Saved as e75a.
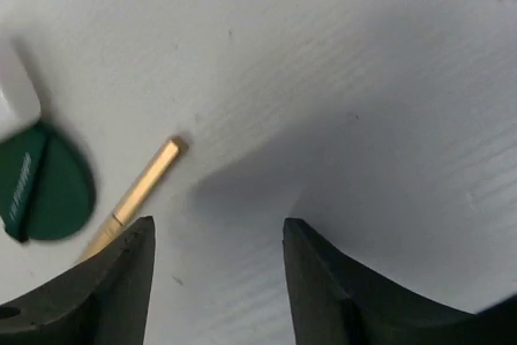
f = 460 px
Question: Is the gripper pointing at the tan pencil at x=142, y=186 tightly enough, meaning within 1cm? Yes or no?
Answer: no

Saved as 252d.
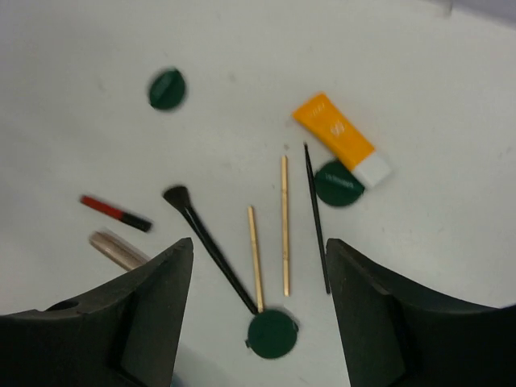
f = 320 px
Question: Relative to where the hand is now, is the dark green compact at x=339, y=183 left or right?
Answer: Right for the dark green compact at x=339, y=183.

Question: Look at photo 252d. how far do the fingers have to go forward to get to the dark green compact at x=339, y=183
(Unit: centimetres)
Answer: 15.0cm more.

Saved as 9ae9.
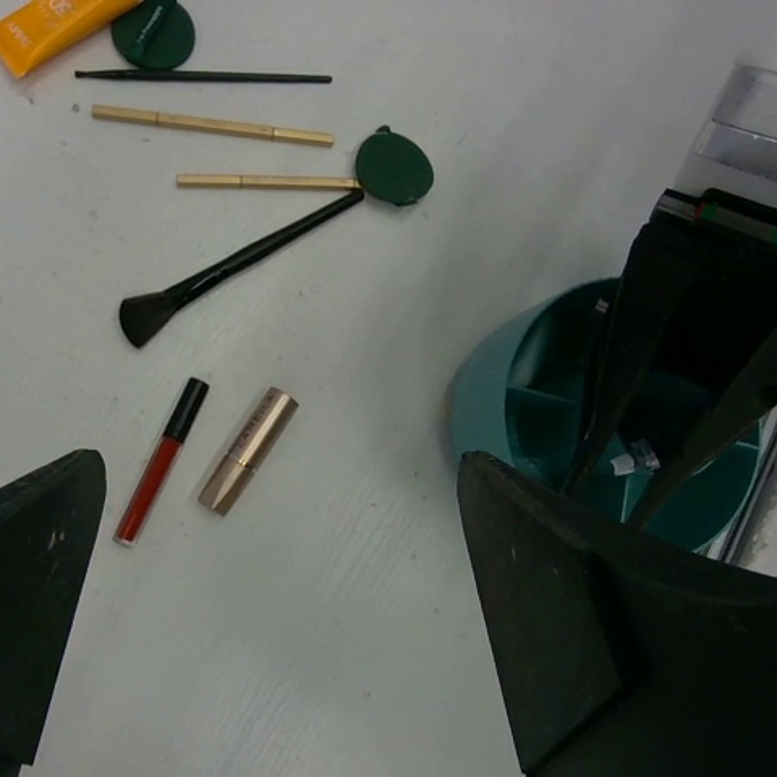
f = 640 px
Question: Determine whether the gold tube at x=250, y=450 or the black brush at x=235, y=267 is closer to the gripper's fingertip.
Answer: That's the gold tube.

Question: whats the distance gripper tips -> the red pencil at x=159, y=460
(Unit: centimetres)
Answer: Something like 22.9cm.

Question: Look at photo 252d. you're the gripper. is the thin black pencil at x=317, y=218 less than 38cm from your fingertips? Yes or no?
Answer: yes

